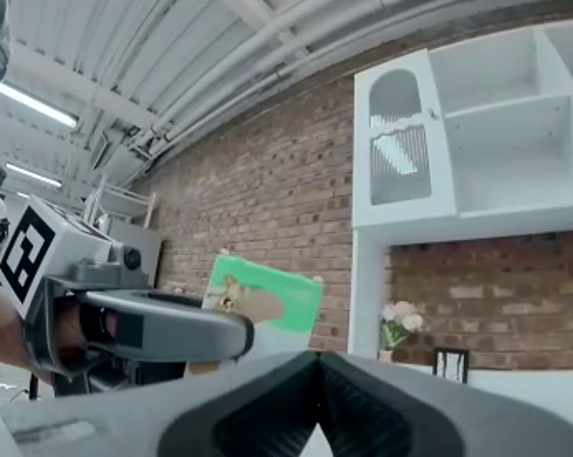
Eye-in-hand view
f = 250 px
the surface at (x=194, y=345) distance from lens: 13.2cm
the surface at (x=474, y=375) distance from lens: 59.8cm
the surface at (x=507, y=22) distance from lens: 79.9cm
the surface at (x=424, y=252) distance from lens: 88.9cm
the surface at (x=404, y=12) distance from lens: 108.8cm
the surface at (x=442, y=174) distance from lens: 59.7cm
